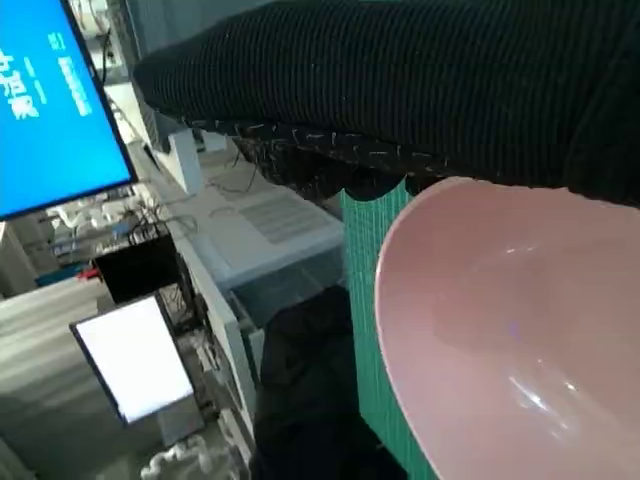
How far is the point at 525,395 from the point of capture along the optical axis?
196 mm

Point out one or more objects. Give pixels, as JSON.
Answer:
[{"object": "blue screen", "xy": [50, 99]}, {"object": "blank white monitor", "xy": [136, 355]}]

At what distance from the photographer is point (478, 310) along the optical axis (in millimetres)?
197

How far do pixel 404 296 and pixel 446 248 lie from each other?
1.31 inches

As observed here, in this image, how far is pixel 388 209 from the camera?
1.072 ft

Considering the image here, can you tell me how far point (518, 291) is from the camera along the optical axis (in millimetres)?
186

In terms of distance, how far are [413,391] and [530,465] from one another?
59 mm

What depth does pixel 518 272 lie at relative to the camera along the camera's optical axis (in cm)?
18.1

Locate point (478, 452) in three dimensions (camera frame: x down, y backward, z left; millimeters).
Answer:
(104, -194, -77)

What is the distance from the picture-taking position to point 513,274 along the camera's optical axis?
0.18 m

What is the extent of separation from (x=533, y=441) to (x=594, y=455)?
2.5 cm

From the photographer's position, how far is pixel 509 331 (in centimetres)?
19.6

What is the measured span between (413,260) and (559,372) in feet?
0.28

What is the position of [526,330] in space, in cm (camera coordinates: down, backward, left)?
(4.4, -19.1, -9.9)

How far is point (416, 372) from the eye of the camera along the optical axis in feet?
0.68
